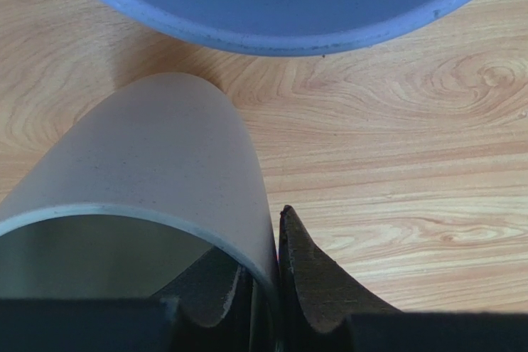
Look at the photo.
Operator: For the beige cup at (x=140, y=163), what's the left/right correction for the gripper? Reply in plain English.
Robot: I need to move sideways to line up with the beige cup at (x=140, y=163), and the move is 28 mm left.
